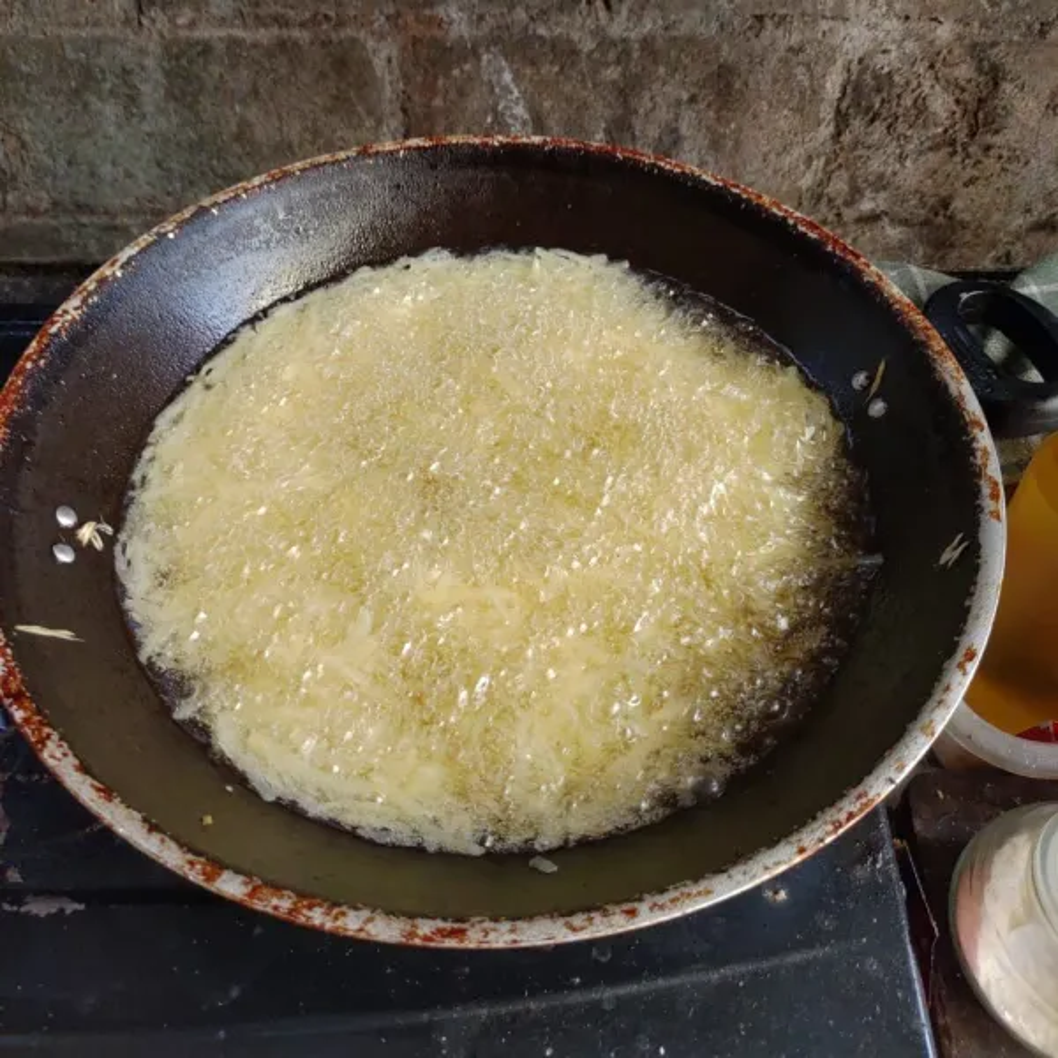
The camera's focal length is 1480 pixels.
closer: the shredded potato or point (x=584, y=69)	shredded potato
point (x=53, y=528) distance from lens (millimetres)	471
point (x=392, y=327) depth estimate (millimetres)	535
